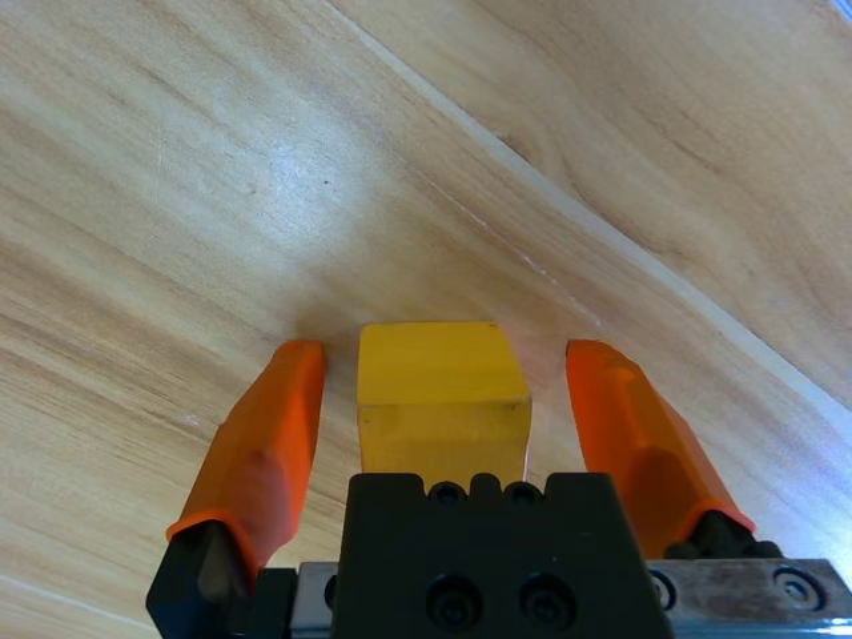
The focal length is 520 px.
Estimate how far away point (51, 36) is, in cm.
11.1
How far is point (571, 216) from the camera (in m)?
0.13
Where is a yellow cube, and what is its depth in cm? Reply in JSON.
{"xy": [445, 409], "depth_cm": 11.3}
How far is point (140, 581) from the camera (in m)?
0.19
